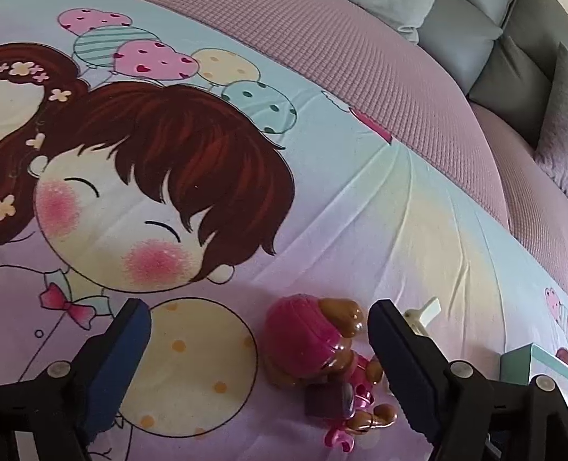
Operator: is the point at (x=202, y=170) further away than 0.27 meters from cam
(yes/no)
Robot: no
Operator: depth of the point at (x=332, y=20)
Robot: 0.418 meters
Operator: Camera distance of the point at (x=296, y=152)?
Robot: 0.214 meters
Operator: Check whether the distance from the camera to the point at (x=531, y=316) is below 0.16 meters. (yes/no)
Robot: no
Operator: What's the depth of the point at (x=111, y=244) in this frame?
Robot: 0.132 meters
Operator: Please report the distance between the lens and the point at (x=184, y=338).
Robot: 0.131 meters
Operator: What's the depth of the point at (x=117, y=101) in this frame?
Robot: 0.167 meters
